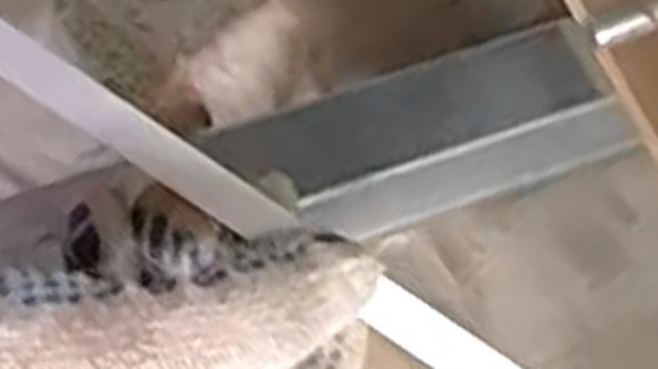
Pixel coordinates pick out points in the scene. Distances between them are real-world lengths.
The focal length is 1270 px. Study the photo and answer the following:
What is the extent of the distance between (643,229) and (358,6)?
12.4 cm

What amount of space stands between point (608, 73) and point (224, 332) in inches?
6.26

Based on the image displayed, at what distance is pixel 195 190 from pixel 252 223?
0.01 meters

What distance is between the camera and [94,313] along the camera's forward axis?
0.811ft

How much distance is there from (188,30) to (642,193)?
3.516 ft

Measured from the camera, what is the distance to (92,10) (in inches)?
54.95

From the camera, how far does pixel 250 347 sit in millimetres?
259

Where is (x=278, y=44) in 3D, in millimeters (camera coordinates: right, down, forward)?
(-20, -55, 492)

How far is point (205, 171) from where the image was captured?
290 mm

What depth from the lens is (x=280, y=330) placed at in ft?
0.86

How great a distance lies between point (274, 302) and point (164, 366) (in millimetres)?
29

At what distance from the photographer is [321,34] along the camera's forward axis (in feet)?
1.49

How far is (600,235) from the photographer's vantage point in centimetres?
39.4

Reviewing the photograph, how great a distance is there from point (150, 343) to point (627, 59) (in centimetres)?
17.1

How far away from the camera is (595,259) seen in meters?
0.39

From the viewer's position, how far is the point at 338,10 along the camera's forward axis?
17.68 inches

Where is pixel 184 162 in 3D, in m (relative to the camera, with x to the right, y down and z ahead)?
(-0.033, -0.005, 0.289)

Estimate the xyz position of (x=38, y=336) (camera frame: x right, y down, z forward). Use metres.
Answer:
(-0.056, 0.029, 0.242)
